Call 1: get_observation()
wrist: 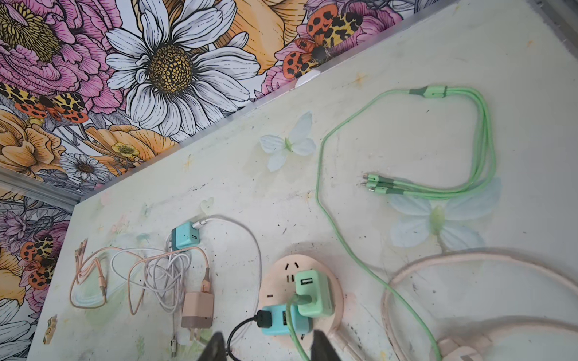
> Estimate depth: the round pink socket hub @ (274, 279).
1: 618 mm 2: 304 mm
2
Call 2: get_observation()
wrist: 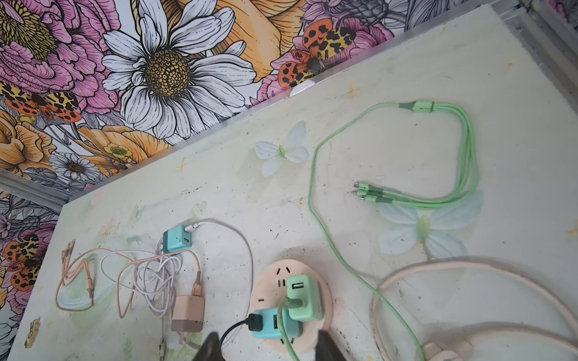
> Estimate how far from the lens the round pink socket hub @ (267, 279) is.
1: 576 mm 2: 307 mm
2
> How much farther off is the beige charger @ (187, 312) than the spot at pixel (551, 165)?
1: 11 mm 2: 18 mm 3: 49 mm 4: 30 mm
3
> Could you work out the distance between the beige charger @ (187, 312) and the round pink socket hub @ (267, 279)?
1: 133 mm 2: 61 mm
1
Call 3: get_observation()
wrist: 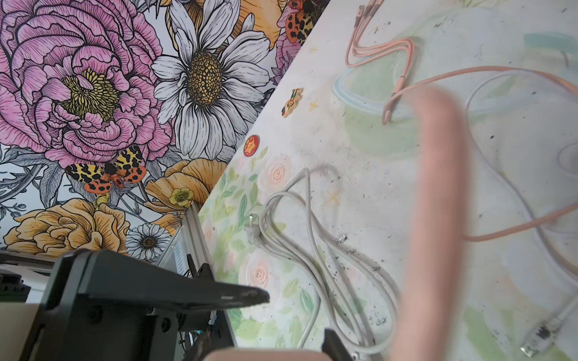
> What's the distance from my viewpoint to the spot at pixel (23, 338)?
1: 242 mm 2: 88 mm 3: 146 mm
2
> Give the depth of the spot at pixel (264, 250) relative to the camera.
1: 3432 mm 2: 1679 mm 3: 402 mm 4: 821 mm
3
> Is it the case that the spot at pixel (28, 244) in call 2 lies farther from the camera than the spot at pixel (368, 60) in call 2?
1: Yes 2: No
1
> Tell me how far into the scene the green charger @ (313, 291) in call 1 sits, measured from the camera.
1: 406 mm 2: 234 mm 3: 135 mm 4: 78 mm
2
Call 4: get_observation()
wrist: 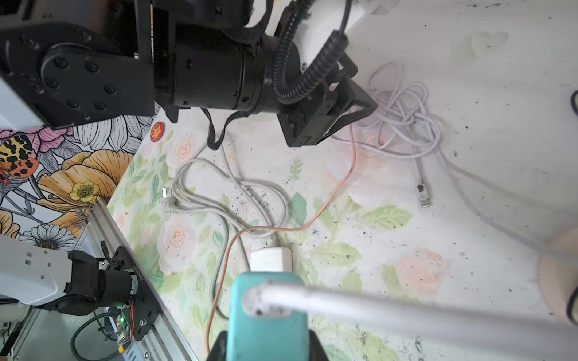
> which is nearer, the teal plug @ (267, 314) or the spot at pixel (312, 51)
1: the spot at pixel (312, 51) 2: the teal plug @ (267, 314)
2
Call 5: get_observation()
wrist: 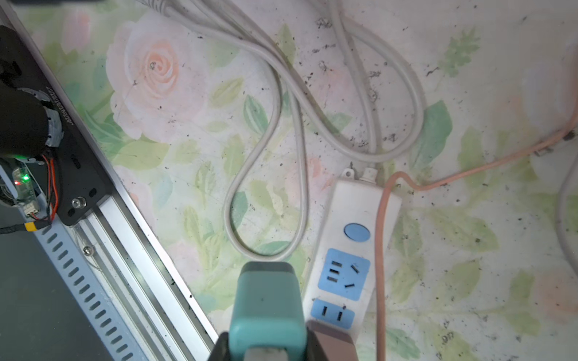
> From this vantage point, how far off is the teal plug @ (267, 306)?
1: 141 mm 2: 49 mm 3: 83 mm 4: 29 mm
3
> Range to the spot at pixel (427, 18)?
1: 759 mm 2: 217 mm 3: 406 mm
2
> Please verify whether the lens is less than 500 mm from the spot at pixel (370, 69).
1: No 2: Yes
2
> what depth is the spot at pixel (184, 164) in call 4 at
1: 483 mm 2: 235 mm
1
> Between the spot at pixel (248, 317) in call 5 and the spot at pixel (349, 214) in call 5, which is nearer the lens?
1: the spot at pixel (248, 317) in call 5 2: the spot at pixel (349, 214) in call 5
1
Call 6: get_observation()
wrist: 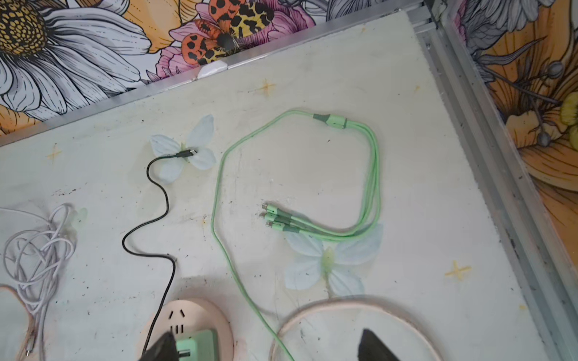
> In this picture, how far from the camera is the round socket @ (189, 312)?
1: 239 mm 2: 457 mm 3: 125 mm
1
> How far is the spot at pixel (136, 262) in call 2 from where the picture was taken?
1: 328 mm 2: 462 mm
2
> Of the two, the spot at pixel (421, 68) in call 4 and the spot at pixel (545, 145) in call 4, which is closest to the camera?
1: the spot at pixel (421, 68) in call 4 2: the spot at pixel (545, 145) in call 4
2
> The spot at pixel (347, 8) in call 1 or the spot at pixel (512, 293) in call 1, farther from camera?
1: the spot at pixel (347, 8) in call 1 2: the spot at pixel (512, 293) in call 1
1
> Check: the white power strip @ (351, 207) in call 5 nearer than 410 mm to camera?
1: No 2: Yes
2
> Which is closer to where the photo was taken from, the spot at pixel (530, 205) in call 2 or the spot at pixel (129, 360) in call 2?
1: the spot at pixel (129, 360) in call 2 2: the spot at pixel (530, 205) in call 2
2
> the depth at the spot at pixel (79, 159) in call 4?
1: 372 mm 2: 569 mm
2
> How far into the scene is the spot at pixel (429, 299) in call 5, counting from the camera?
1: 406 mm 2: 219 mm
2
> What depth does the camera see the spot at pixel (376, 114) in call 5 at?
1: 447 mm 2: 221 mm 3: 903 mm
2
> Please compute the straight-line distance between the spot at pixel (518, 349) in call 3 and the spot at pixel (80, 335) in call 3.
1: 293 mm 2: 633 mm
1
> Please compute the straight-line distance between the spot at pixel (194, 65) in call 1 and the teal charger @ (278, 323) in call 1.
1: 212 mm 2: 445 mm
2
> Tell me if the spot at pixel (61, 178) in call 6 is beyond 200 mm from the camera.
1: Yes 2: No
1
